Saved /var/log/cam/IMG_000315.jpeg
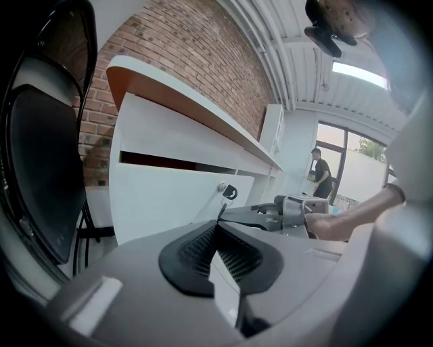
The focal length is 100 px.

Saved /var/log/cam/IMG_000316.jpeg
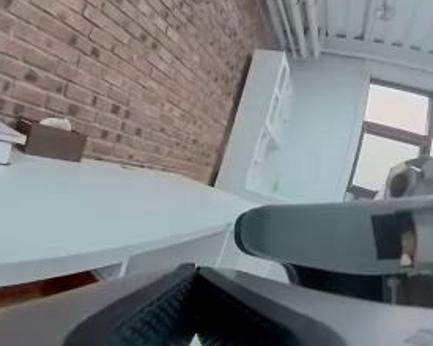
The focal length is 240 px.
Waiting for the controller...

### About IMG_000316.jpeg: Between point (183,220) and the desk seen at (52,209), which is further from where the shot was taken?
Point (183,220).

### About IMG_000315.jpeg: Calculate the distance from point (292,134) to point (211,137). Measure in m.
3.04 meters.

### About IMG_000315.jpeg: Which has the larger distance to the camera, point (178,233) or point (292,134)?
Point (292,134).

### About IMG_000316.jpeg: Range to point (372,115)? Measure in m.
2.85 meters.

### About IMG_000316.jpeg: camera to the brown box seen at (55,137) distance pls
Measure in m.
0.62 meters.

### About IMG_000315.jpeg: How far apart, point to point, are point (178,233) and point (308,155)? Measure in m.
3.11 meters.

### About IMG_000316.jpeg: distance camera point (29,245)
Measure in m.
0.21 meters.

